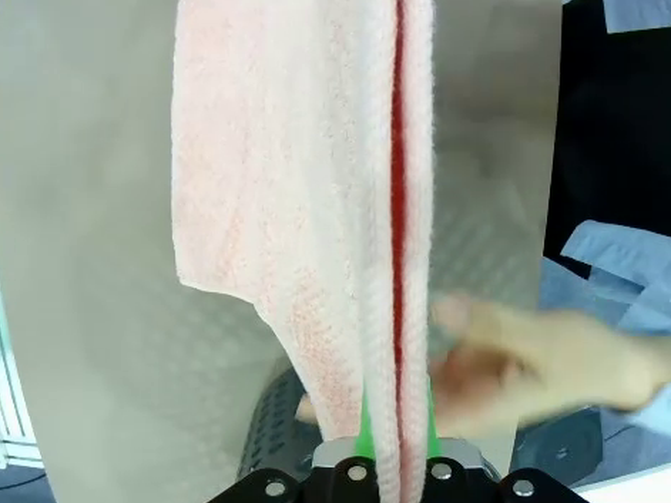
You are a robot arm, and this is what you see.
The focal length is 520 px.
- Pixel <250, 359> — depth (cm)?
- 52.2 centimetres
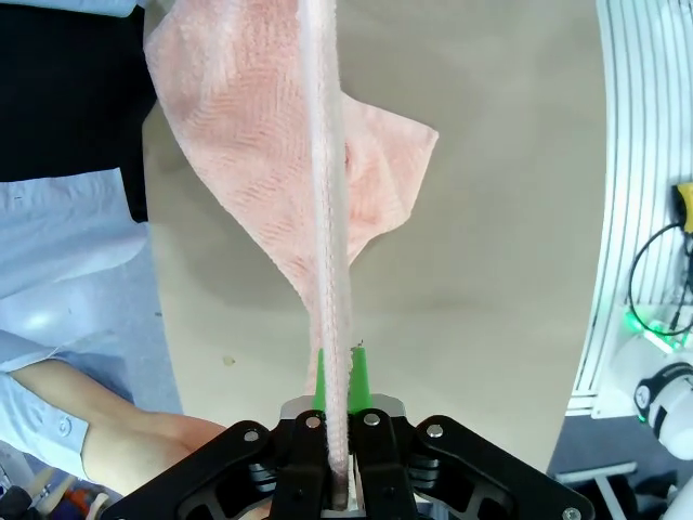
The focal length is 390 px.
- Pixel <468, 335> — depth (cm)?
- 47.5 centimetres
